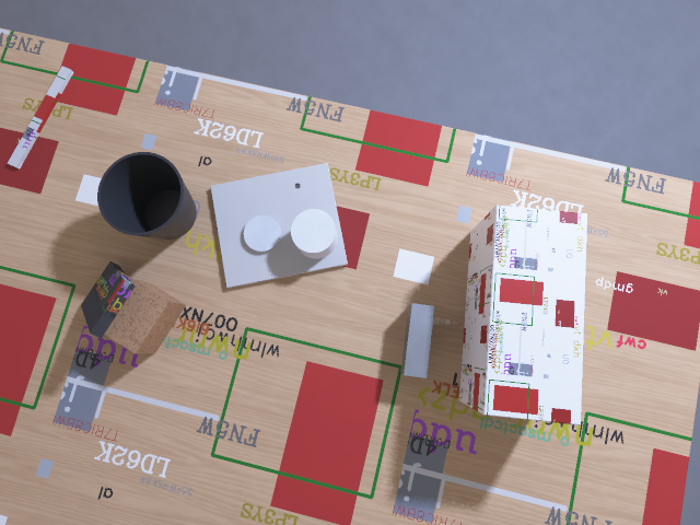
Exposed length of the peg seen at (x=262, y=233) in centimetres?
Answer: About 0.6 cm
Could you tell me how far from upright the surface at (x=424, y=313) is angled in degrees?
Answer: About 90°
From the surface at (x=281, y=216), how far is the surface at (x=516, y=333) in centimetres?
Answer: About 29.2 cm
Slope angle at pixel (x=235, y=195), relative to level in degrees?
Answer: About 0°
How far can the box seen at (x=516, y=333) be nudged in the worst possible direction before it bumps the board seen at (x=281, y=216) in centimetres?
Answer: About 13.9 cm
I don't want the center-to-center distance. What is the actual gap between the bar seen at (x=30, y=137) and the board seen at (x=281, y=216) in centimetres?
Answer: About 22.6 cm
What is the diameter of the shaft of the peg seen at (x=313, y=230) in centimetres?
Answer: About 4.9 cm
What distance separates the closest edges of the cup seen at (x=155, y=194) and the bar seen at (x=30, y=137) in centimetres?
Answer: About 16.0 cm
